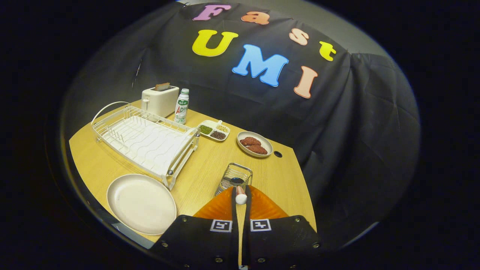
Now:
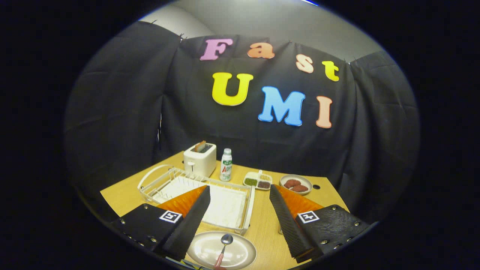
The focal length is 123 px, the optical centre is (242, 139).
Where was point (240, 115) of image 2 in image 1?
[215, 66]
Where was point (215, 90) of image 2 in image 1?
[196, 42]
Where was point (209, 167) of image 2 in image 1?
[164, 106]
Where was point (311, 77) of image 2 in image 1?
[301, 48]
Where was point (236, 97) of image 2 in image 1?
[214, 49]
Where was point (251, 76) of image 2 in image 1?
[236, 35]
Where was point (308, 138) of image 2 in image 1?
[282, 102]
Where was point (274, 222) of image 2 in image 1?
[210, 175]
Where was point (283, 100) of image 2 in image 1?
[263, 59]
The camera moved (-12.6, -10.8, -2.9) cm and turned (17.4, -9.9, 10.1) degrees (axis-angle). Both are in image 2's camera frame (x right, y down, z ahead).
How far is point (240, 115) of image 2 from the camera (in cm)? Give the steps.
Match in image 1: (215, 66)
Lens distortion: too large to triangulate
Estimated depth ≈ 90.8 cm
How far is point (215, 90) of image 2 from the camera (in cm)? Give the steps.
Match in image 1: (196, 42)
Lens distortion: too large to triangulate
Estimated depth ≈ 89.7 cm
